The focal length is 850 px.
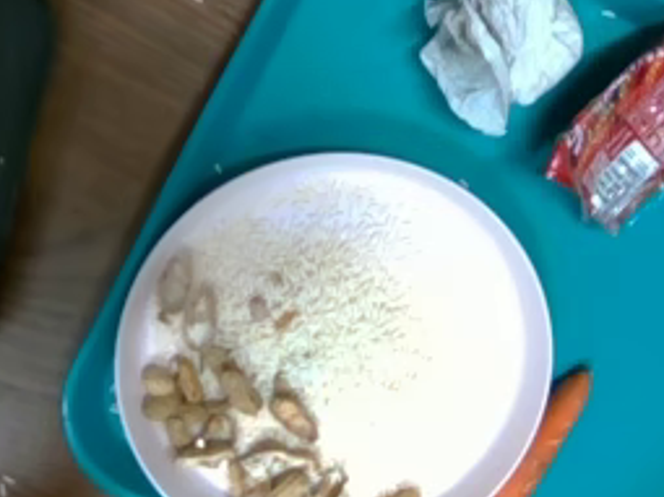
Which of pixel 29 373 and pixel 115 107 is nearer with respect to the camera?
pixel 115 107

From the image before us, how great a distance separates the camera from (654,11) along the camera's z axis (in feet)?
1.144

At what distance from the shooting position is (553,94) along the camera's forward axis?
36.1 cm

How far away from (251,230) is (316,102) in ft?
0.198

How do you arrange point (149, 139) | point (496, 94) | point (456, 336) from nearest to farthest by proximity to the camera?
1. point (496, 94)
2. point (149, 139)
3. point (456, 336)

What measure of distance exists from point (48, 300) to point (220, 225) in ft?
0.267

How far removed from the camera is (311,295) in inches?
14.45

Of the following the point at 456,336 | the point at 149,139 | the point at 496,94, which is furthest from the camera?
the point at 456,336

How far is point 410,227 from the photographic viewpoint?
0.364 meters

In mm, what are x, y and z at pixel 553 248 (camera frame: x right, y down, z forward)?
(100, 0, 379)

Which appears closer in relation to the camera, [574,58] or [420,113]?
[574,58]

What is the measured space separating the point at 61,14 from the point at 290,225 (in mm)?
126

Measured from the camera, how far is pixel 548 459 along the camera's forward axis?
0.388m

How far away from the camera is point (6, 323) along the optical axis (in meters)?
0.370

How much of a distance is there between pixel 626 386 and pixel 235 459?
7.23 inches

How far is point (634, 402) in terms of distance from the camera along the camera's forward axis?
40.1 cm

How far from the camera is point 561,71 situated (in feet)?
1.093

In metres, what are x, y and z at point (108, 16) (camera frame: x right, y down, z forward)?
(-0.091, -0.094, 0.342)

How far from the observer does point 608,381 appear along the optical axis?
39.7cm

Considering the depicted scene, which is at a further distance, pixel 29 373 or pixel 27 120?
pixel 29 373

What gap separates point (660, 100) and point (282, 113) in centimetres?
15.9

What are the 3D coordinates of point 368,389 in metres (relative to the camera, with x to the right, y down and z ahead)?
(0.017, 0.061, 0.379)

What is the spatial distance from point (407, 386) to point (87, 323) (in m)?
0.142
